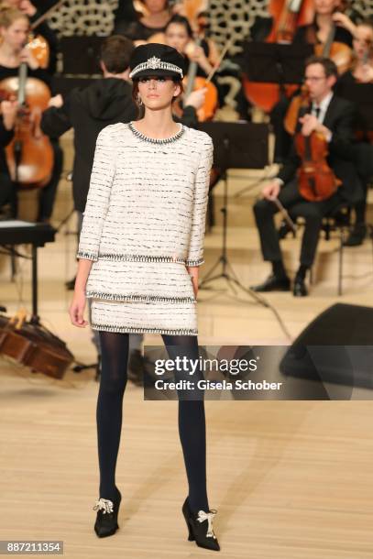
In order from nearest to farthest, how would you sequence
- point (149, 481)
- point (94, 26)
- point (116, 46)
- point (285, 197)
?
point (149, 481), point (116, 46), point (285, 197), point (94, 26)

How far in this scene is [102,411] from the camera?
5.94 metres

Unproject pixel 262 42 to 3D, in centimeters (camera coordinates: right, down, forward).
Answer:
(48, -149, 1377)

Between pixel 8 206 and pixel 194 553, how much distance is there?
327 inches

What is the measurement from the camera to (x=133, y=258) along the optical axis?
570cm

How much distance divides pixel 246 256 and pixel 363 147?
1.01 meters

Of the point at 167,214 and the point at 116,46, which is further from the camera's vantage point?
the point at 116,46

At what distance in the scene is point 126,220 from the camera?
568 cm

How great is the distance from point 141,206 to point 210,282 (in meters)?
7.48

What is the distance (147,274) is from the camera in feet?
18.7

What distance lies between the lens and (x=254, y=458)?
7.45 m

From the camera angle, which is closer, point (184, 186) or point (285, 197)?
point (184, 186)

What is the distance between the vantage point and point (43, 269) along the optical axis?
13.5m

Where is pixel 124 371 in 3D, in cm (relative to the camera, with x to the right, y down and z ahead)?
(-17, 25, 591)

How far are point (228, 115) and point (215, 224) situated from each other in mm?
3629

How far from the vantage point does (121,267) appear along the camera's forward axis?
5.71 metres

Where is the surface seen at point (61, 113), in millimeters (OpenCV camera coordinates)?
(-527, -703, 9242)

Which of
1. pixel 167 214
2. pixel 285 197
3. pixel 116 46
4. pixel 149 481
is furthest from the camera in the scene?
pixel 285 197

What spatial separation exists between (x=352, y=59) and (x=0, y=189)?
118 inches

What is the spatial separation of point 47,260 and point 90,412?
5.10 metres

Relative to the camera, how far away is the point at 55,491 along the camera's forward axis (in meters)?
6.75

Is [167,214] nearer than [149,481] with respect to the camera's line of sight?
Yes

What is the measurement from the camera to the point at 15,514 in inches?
250
